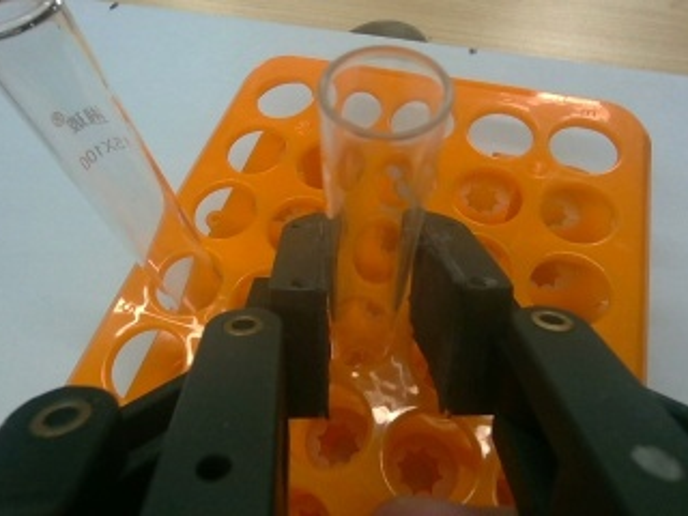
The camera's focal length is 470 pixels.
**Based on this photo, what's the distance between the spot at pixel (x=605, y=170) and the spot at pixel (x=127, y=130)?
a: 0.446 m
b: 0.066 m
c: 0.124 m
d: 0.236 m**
c

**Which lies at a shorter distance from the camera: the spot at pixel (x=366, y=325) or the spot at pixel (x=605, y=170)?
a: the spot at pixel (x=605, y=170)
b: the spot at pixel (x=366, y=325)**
b

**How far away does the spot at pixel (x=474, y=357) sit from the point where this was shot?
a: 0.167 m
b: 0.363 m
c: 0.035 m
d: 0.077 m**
d

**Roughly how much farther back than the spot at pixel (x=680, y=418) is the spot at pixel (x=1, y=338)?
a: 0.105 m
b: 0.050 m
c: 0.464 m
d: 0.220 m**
a

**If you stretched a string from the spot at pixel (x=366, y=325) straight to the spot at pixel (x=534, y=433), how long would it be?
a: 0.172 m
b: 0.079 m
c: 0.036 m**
c

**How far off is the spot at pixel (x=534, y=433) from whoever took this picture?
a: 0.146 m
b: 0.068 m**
b

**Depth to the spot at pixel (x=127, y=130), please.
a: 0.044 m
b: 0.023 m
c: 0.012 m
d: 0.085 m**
d

